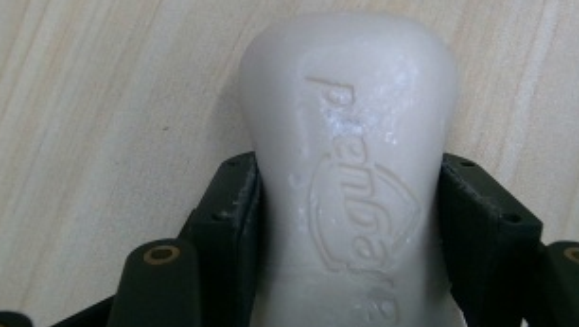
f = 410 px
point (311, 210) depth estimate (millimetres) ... 72
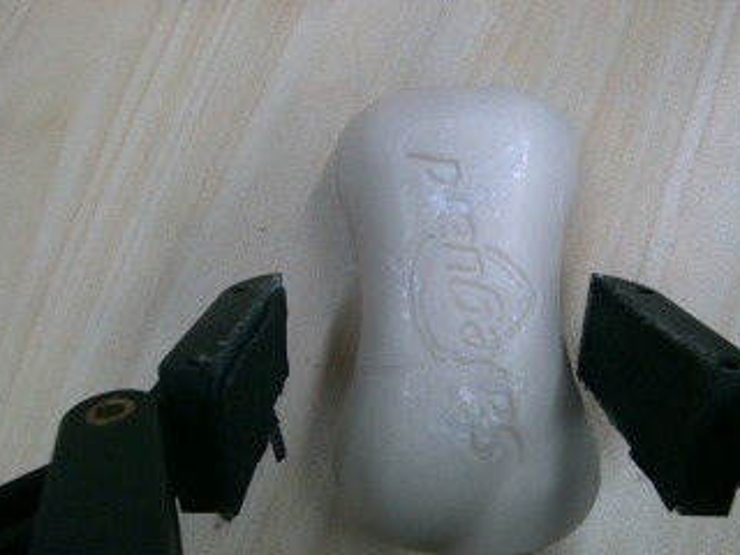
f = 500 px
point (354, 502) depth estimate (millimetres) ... 94
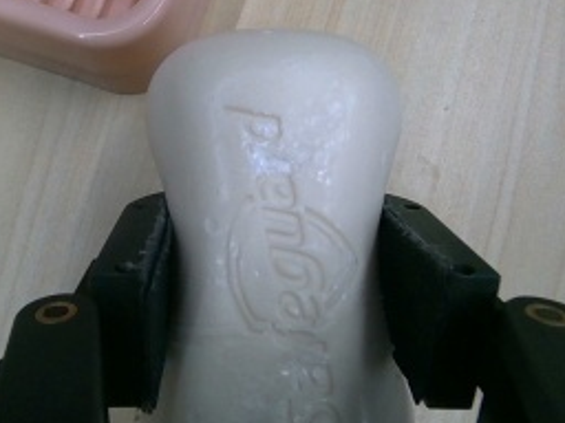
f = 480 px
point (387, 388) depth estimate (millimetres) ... 79
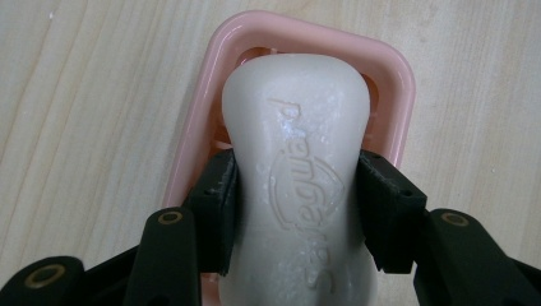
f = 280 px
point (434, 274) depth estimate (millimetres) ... 60
